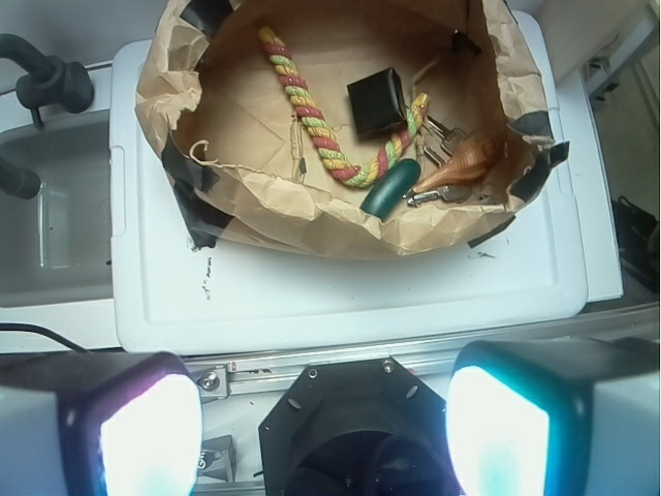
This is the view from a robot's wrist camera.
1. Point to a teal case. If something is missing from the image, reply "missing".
column 391, row 188
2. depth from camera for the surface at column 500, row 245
292 mm
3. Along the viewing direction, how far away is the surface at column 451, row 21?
274 mm
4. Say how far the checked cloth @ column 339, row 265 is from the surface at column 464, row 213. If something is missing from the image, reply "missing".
missing
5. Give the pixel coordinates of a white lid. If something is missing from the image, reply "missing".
column 341, row 300
